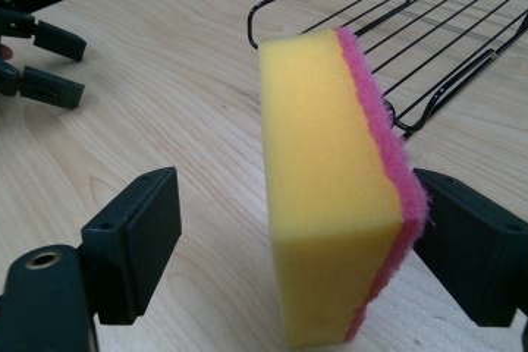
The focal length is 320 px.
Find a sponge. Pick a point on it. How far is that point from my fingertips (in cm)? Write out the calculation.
Where the fingertips would meet: pixel (291, 194), depth ≈ 11.2 cm
Sponge: pixel (348, 198), depth ≈ 6.0 cm
Forward = object depth − fingertip depth = 6.0 − 11.2 = -5.2 cm
Right of the fingertips ≈ 0.7 cm
Down from the fingertips ≈ -0.2 cm
Distance = √(forward² + right² + down²) = √((-5.2)² + 0.7² + (-0.2)²) = 5.3 cm
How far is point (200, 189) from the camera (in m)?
0.202
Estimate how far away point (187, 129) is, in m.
0.239
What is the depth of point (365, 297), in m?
0.090
